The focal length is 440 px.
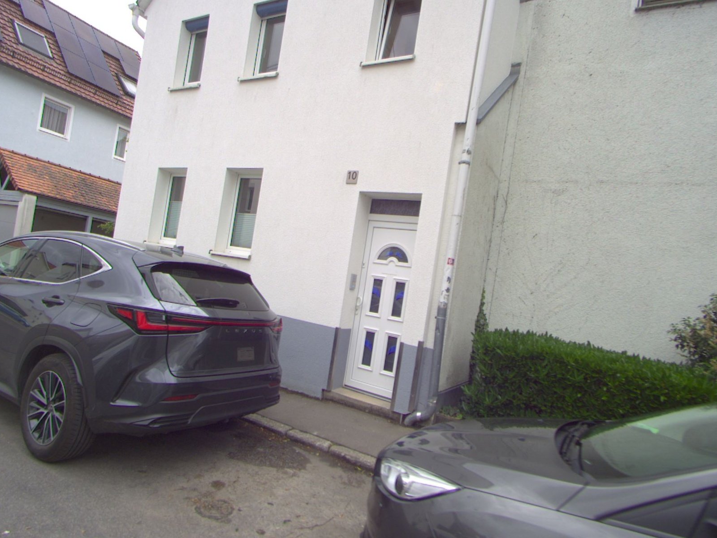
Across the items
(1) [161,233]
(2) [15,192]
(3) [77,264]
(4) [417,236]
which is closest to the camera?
(3) [77,264]

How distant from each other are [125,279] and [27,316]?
90cm

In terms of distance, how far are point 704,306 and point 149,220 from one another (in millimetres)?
7883

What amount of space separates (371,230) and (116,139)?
1891 centimetres

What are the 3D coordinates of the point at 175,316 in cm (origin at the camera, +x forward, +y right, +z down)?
(317, -131, 33)

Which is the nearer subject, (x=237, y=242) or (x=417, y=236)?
(x=417, y=236)

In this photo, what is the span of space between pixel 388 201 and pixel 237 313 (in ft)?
8.97

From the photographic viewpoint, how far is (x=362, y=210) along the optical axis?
555 centimetres

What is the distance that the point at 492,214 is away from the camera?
5.75 meters

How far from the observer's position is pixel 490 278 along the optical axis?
5.90 m

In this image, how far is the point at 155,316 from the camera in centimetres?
299

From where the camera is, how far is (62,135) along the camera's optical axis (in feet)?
61.2

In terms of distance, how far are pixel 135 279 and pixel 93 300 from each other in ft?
1.41

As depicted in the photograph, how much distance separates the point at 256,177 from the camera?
6645 mm

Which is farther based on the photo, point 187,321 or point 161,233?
point 161,233

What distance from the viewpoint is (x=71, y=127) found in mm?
18545

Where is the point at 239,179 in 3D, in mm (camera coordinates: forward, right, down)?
(6892, -1851, -1330)

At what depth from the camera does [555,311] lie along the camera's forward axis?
5470 mm

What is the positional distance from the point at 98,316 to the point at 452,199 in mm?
3604

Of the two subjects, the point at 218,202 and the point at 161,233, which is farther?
the point at 161,233

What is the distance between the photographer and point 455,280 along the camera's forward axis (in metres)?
4.84

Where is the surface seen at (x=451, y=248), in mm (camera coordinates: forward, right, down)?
(4771, 999, -215)

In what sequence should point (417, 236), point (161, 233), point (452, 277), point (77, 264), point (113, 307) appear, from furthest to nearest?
1. point (161, 233)
2. point (417, 236)
3. point (452, 277)
4. point (77, 264)
5. point (113, 307)
